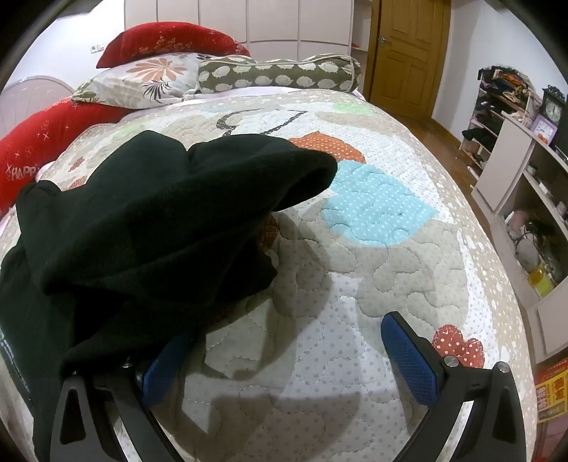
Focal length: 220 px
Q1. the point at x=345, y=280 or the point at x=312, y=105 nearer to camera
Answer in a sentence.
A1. Between the point at x=345, y=280 and the point at x=312, y=105, the one that comes first in depth is the point at x=345, y=280.

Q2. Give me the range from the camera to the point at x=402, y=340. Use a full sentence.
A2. The camera's distance to the point at x=402, y=340 comes out to 0.080 m.

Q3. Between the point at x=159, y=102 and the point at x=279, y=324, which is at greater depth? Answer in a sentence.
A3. As for the point at x=159, y=102 and the point at x=279, y=324, the farther away is the point at x=159, y=102.

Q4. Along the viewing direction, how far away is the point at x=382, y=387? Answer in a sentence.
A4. The point at x=382, y=387 appears at a camera distance of 0.082 m.

